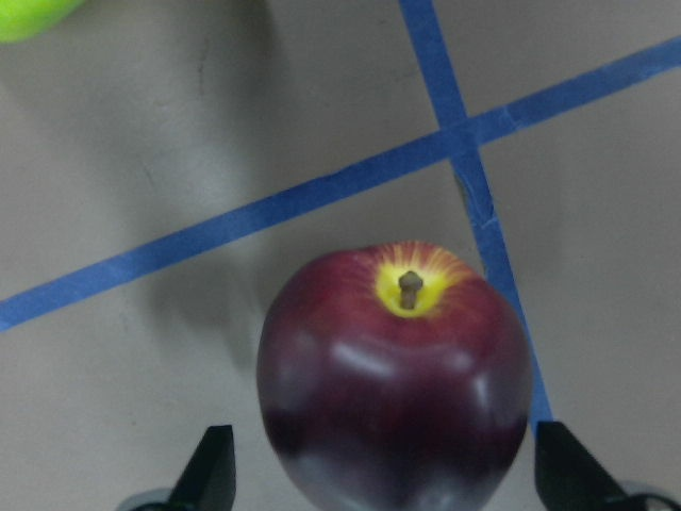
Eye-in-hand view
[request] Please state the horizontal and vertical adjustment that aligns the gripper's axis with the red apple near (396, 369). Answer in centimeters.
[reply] 0.1 cm to the right, then 3.5 cm up
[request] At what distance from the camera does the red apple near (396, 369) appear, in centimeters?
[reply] 11.9 cm
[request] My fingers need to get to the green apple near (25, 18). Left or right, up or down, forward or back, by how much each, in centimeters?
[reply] 8.1 cm to the left, then 11.5 cm up, then 4.2 cm back
